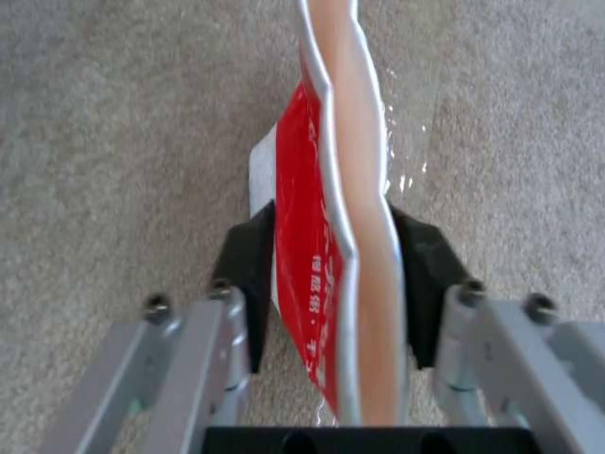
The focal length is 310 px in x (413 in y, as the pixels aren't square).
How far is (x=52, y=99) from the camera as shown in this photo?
0.165 m

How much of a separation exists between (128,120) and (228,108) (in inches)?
2.15

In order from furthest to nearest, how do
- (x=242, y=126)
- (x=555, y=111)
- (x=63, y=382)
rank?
(x=555, y=111) > (x=242, y=126) > (x=63, y=382)

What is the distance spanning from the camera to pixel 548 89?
244mm

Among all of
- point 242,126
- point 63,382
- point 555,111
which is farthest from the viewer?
point 555,111

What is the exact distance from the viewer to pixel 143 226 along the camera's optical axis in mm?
157

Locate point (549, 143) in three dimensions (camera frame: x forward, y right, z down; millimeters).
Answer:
(229, 184, -48)

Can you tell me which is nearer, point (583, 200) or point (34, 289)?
point (34, 289)

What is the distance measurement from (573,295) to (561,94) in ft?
0.412

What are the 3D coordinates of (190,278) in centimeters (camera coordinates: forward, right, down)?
(15.5, -5.8, 1.9)

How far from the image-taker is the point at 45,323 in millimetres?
138

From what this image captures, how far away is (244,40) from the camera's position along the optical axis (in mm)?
198

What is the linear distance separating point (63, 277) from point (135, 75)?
0.092 metres

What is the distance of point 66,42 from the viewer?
0.574 ft

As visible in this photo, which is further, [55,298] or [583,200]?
[583,200]

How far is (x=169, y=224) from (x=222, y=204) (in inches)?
1.10

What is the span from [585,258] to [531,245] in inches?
1.64

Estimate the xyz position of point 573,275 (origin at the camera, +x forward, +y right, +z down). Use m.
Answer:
(0.203, 0.178, 0.023)

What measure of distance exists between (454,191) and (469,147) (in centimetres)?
3.1

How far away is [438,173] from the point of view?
20.2 centimetres

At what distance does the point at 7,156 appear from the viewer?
6.06 inches

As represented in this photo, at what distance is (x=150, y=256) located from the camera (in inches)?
6.07

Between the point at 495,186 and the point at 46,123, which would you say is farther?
the point at 495,186
